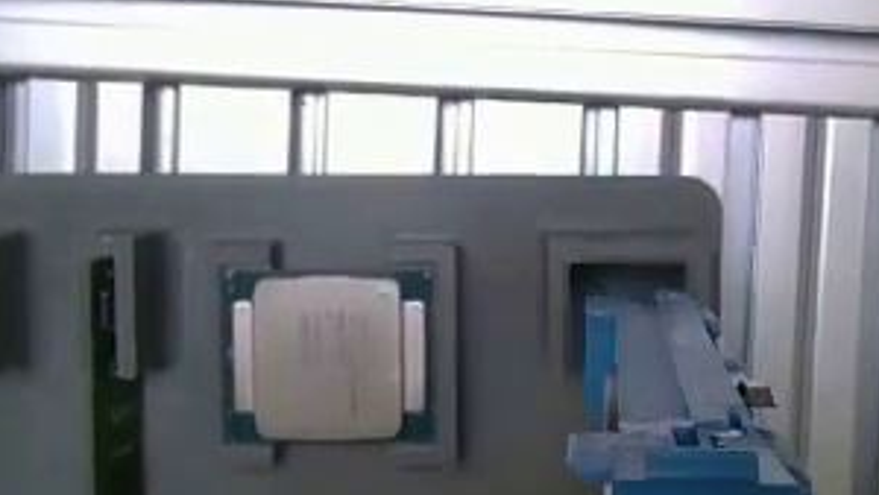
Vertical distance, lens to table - 0.323 m
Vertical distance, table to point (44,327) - 0.016 m
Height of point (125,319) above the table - 0.030 m
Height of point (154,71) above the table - 0.000 m
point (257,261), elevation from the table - 0.015 m
